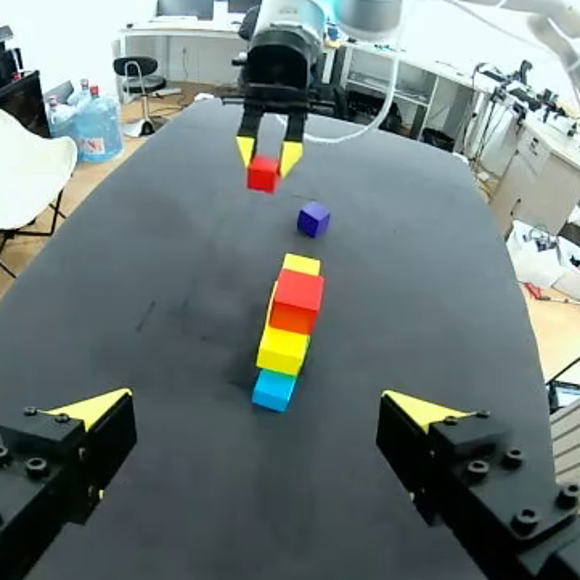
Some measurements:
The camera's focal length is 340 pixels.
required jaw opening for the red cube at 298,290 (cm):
3
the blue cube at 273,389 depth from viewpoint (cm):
26
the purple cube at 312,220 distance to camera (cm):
42
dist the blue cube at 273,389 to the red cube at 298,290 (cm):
9
